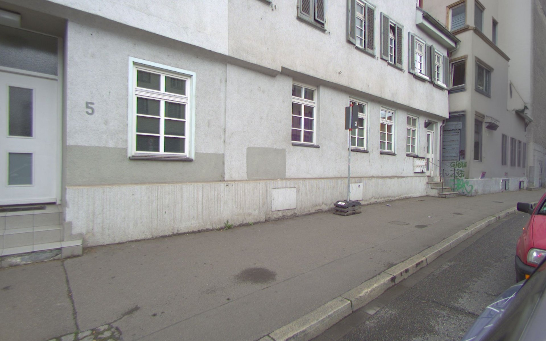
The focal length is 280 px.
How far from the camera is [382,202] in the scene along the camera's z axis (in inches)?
392

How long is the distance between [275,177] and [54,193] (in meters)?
4.41

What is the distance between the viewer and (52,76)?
4.89 metres

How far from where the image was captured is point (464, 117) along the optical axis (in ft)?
44.6

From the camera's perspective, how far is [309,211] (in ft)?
24.8

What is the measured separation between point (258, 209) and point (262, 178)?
2.30 ft

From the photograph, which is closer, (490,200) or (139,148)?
(139,148)

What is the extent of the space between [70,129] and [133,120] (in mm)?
945

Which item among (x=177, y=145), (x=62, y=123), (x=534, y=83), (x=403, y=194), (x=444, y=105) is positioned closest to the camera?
(x=62, y=123)

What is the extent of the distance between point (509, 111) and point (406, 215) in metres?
12.1

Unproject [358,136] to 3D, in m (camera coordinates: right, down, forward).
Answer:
(2.99, -0.98, 9.43)

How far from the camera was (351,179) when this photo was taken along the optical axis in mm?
8807

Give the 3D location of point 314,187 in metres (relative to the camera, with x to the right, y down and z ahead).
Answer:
(1.22, 0.52, 7.69)

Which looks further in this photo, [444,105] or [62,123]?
[444,105]

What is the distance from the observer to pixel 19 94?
18.5 ft

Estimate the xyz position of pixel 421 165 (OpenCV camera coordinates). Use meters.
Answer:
(6.49, -0.07, 12.07)

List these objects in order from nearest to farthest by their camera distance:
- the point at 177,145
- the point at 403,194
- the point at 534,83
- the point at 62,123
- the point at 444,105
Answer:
1. the point at 62,123
2. the point at 177,145
3. the point at 403,194
4. the point at 444,105
5. the point at 534,83

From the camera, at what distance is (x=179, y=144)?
5551mm

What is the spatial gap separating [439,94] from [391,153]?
4.76 m

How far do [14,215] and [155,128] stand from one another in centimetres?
237

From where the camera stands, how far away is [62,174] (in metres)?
4.58

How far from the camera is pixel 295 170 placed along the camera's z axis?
7.38 metres

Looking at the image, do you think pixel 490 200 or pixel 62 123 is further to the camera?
pixel 490 200
